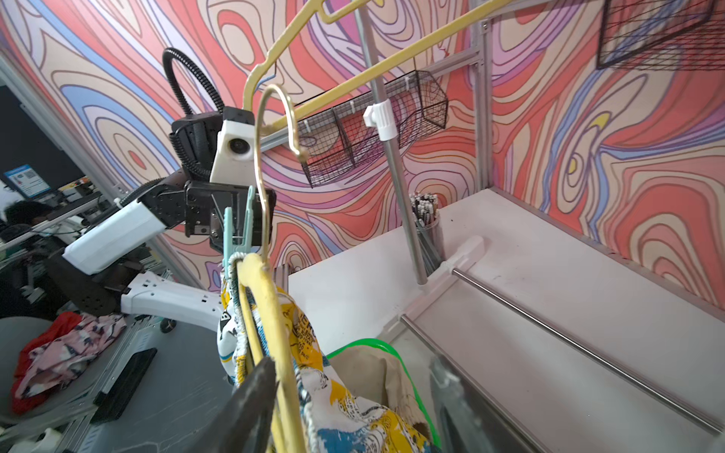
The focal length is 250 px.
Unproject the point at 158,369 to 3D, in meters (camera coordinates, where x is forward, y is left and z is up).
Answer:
(0.677, 0.511, -0.356)

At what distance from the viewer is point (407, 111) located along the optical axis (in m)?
0.714

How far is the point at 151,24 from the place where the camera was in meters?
0.532

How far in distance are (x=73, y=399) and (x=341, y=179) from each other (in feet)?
3.308

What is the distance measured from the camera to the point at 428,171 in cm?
82.3

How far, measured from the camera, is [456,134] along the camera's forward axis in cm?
78.6

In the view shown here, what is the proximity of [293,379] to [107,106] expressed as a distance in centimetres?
78.0

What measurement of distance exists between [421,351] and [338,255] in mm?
395

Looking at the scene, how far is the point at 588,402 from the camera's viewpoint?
0.363 metres

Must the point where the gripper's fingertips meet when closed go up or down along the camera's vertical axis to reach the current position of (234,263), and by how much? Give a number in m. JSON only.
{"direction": "up", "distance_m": 0.022}

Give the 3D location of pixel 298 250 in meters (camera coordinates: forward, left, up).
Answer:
(0.858, 0.175, -0.078)

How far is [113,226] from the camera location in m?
0.384

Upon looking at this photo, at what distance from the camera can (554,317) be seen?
46.5 cm

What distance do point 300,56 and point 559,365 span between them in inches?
30.62

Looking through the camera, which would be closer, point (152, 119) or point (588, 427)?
point (588, 427)

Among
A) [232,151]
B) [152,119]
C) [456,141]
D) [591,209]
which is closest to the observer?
[232,151]

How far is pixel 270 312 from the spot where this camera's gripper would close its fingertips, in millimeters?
43

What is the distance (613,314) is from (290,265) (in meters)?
0.792

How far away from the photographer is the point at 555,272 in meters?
0.532

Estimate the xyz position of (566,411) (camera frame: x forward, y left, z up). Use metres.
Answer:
(0.363, -0.311, -0.247)

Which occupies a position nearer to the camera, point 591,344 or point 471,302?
point 591,344

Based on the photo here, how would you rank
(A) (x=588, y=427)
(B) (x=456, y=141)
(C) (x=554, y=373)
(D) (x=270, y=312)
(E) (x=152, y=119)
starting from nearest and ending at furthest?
(D) (x=270, y=312), (A) (x=588, y=427), (C) (x=554, y=373), (E) (x=152, y=119), (B) (x=456, y=141)

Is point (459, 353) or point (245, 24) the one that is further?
point (245, 24)

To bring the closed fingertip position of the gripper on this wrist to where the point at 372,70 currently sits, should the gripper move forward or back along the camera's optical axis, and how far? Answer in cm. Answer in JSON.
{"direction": "forward", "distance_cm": 21.8}

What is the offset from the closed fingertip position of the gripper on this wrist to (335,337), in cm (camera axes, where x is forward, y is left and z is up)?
(48.6, 3.5, -18.8)

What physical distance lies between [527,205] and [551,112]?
0.246 meters

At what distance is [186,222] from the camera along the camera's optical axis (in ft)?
1.034
